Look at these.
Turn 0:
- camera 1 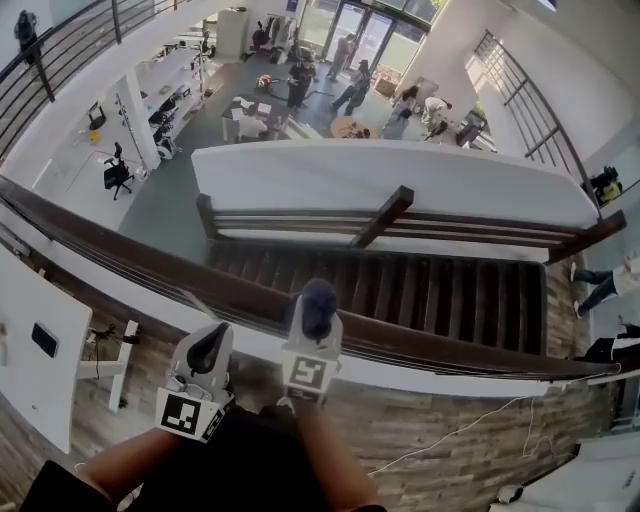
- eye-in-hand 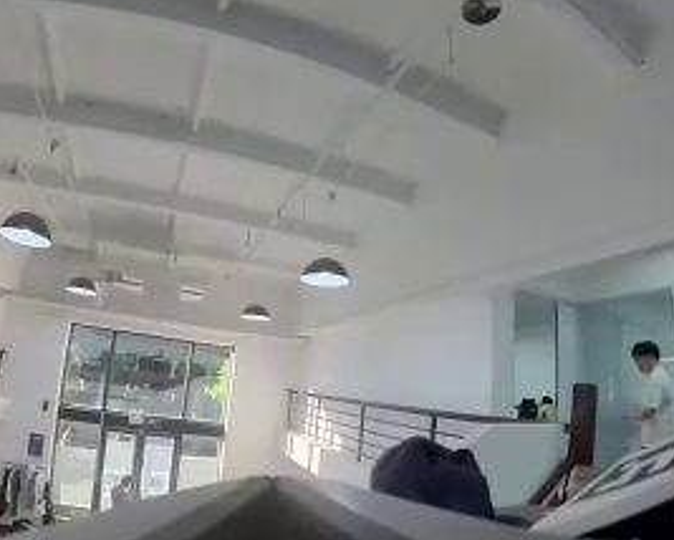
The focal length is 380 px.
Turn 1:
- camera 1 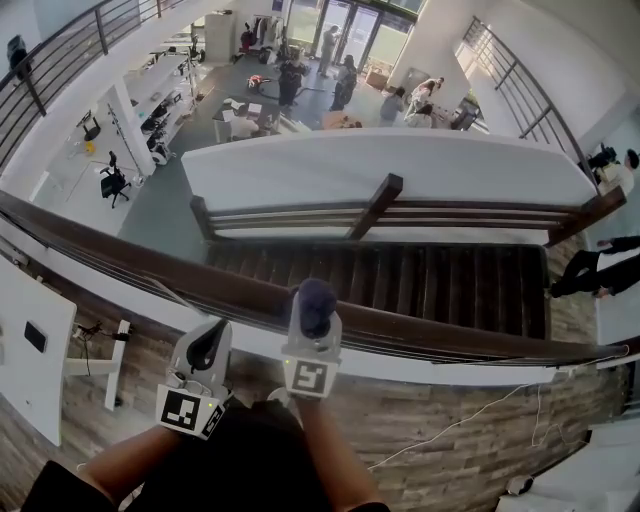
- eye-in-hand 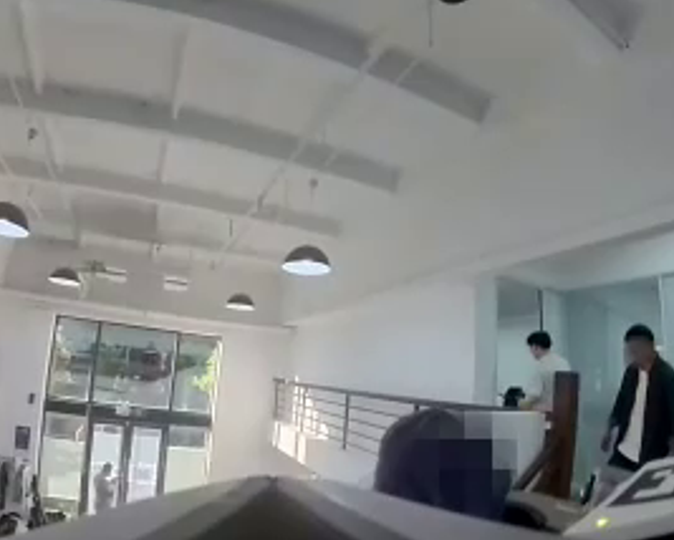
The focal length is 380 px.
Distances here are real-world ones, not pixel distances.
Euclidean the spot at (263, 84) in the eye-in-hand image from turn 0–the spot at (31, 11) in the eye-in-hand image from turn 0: 1.65 m.
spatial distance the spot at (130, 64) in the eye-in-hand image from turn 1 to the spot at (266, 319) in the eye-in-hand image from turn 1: 4.09 m.
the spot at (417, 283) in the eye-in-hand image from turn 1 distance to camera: 3.33 m.
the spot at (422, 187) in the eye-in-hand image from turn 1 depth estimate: 3.44 m.
